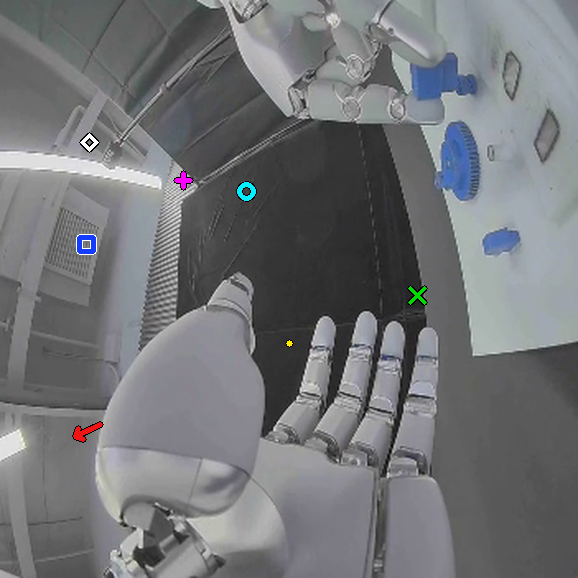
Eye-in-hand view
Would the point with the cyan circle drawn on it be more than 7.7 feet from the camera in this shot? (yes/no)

no

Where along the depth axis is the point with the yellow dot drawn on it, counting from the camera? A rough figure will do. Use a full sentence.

From the lens, the point with the yellow dot drawn on it is about 3 feet away.

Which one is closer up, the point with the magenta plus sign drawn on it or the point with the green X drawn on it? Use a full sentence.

Comparing the point with the magenta plus sign drawn on it and the point with the green X drawn on it, the smaller distance from the camera belongs to the point with the green X drawn on it.

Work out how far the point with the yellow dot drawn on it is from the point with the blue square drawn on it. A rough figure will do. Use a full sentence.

As the crow flies, the point with the yellow dot drawn on it to the point with the blue square drawn on it is 8 feet.

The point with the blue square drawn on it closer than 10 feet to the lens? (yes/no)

yes

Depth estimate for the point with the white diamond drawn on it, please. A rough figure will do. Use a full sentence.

The estimated depth of the point with the white diamond drawn on it from the camera is 6 feet.

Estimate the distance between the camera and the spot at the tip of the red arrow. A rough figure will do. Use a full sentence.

In camera coordinates, the spot at the tip of the red arrow has a depth of 5 feet.

